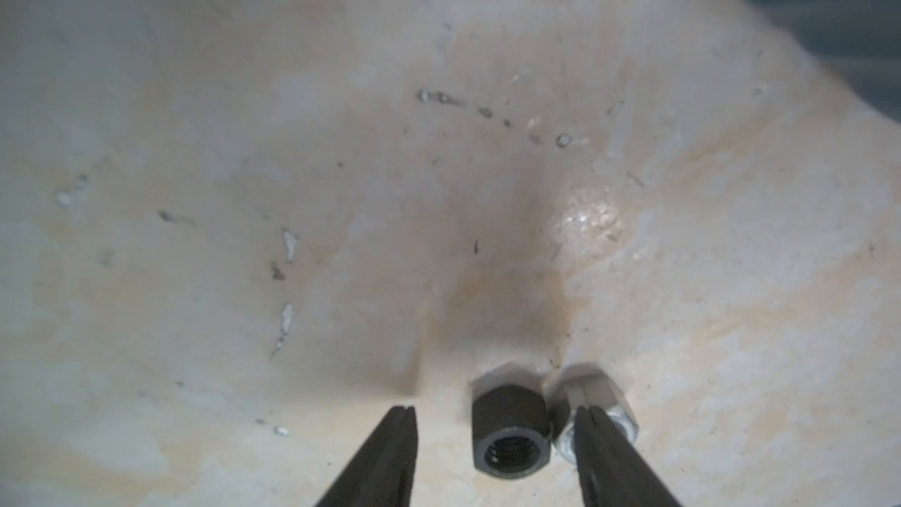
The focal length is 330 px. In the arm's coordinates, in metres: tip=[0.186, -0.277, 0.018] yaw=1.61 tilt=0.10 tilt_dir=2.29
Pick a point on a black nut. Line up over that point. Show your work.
Black nut: pixel (511, 438)
Where the gripper would land: (486, 416)
Error right in the picture ≈ 0.008 m
Error up in the picture ≈ -0.009 m
Picture right, in the arm's axes = (cos(yaw), sin(yaw)) = (cos(1.61), sin(1.61)) = (-0.039, 0.999)
Picture up, in the arm's axes = (-sin(yaw), cos(yaw)) = (-0.999, -0.039)
Move = error right × picture right + error up × picture up = 0.008 × (-0.039, 0.999) + (-0.009) × (-0.999, -0.039) = (0.009, 0.008) m
Target = tip + move = (0.186, -0.277) + (0.009, 0.008) = (0.195, -0.269) m
Distance to move = √(0.009² + 0.008²) = 0.012 m
Already lined up (within 0.02 m)? 0.012 < 0.02, so yes
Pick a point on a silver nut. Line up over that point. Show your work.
Silver nut: pixel (602, 391)
Where the gripper would land: (486, 416)
Error right in the picture ≈ 0.034 m
Error up in the picture ≈ 0.003 m
Picture right, in the arm's axes = (cos(yaw), sin(yaw)) = (cos(1.61), sin(1.61)) = (-0.039, 0.999)
Picture up, in the arm's axes = (-sin(yaw), cos(yaw)) = (-0.999, -0.039)
Move = error right × picture right + error up × picture up = 0.034 × (-0.039, 0.999) + 0.003 × (-0.999, -0.039) = (-0.004, 0.034) m
Target = tip + move = (0.186, -0.277) + (-0.004, 0.034) = (0.182, -0.243) m
Distance to move = √((-0.004)² + 0.034²) = 0.034 m
Already lined up (within 0.02 m)? 0.034 ≥ 0.02, so no
